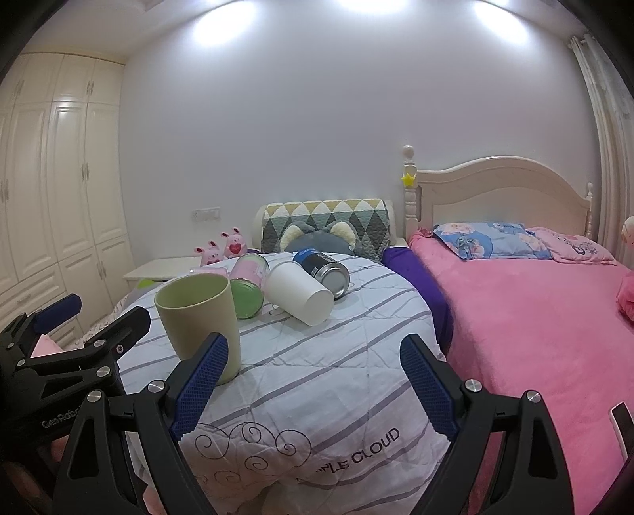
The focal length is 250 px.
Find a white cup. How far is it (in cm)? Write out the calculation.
Position in the image: (291, 288)
Endpoints: (268, 274), (331, 311)
Apparent size = sqrt((331 - 268)^2 + (311 - 274)^2) = 73 px
Actual size ≈ 10.1 cm
Depth = focal length * actual size / apparent size = 250 * 10.1 / 73 = 34.6 cm
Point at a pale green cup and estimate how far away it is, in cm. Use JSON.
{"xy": [194, 306], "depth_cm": 18.0}
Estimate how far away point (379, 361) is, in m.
0.24
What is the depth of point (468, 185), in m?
1.13
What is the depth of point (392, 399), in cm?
19.6
